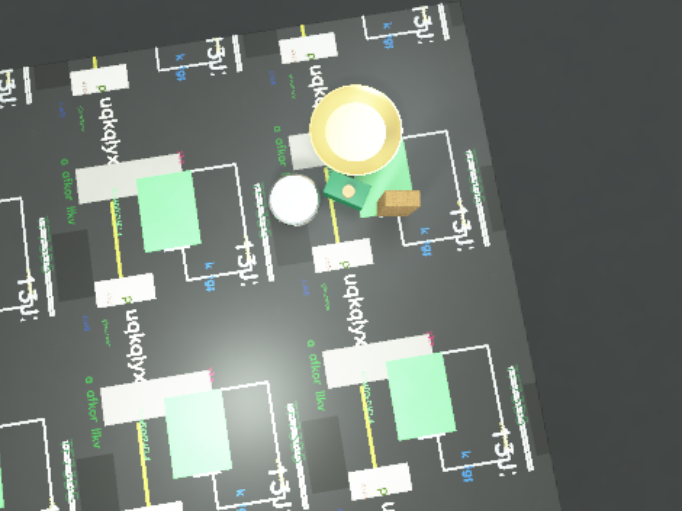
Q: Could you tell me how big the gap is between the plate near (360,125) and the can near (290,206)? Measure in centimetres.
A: 4 cm
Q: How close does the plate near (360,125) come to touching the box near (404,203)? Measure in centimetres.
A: 5 cm
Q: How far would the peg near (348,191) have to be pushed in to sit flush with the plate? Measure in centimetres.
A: 1 cm
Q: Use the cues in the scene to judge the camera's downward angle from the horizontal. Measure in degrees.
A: 86°
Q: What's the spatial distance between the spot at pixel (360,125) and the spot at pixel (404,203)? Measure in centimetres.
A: 21 cm
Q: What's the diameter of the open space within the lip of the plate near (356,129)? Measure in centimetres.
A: 15 cm
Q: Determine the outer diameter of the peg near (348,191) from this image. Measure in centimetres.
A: 2 cm
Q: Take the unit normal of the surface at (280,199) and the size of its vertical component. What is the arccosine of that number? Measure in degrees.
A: 0°
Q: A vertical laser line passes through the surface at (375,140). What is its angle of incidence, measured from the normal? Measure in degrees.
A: 1°
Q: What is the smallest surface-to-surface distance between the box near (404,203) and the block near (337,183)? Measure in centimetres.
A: 2 cm
